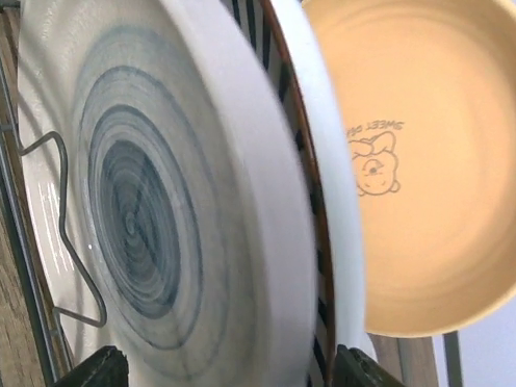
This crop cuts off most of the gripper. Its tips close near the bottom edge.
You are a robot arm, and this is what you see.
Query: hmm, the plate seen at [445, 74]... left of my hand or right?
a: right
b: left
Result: a
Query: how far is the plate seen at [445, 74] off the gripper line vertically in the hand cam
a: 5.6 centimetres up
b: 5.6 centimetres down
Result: a
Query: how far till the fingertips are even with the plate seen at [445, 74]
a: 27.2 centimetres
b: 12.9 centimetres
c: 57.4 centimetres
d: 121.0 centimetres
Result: b
